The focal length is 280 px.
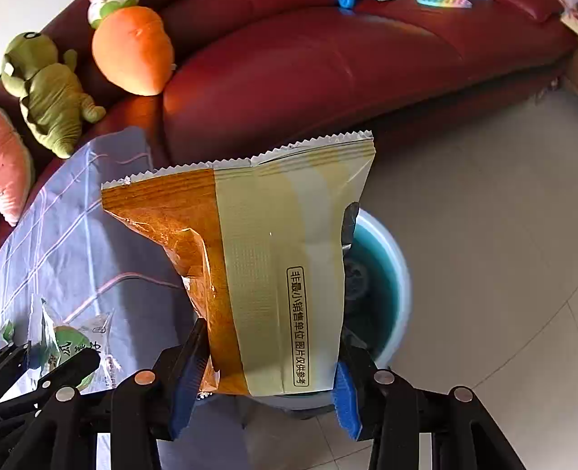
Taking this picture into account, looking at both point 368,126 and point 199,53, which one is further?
point 199,53

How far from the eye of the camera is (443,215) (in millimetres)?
712

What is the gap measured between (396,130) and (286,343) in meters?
0.646

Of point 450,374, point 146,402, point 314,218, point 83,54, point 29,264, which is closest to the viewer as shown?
point 146,402

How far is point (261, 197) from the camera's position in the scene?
0.292 feet

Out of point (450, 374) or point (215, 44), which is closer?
point (450, 374)

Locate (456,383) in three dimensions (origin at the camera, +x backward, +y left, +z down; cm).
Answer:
(-50.8, -41.1, 34.0)

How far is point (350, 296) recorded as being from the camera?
35.3 centimetres

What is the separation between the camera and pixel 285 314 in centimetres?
9.6

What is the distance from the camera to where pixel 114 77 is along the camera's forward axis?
62.3 cm

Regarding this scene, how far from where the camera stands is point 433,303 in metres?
0.616

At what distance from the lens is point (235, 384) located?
3.96 inches

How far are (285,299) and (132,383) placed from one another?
0.059 meters

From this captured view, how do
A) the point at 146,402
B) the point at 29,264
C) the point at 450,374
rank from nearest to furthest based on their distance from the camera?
the point at 146,402 < the point at 29,264 < the point at 450,374

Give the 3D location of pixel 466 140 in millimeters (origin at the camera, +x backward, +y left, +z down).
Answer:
(-807, -640, -348)

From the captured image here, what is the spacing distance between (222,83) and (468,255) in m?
0.740

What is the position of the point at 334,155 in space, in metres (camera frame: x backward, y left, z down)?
(-0.094, -0.016, -0.028)

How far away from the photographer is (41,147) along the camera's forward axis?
67.4 cm

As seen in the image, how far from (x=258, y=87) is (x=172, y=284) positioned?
400 millimetres

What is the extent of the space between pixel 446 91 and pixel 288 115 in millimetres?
408

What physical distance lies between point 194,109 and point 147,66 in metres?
0.318

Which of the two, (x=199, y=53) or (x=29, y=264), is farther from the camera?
(x=199, y=53)

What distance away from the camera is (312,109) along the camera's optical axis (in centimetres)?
48.3
